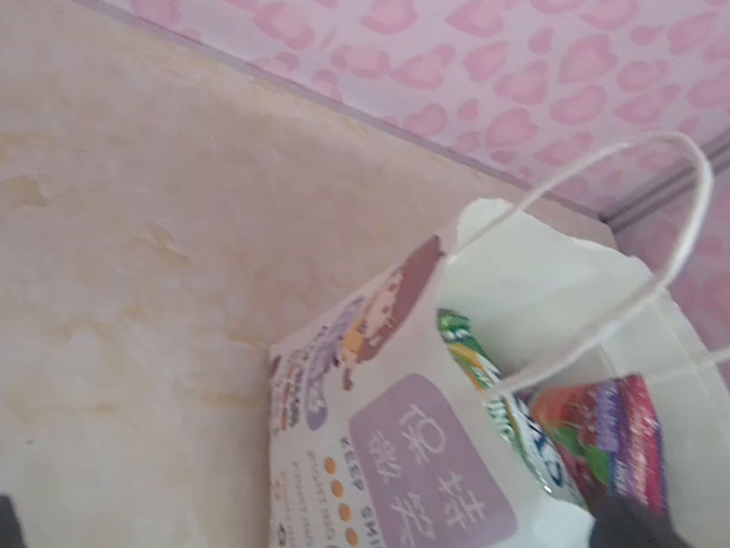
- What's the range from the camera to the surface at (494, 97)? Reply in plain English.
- From the lens, the surface at (494, 97) is about 79.3 centimetres away.
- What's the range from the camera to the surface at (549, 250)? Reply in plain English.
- From the lens, the surface at (549, 250) is about 37.4 centimetres away.
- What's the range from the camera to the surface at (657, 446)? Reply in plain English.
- From the lens, the surface at (657, 446) is about 39.3 centimetres away.
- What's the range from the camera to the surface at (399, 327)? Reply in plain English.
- From the lens, the surface at (399, 327) is about 30.2 centimetres away.
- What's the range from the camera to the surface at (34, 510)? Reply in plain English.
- From the lens, the surface at (34, 510) is about 37.9 centimetres away.
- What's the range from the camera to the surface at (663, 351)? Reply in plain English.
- From the lens, the surface at (663, 351) is about 40.1 centimetres away.
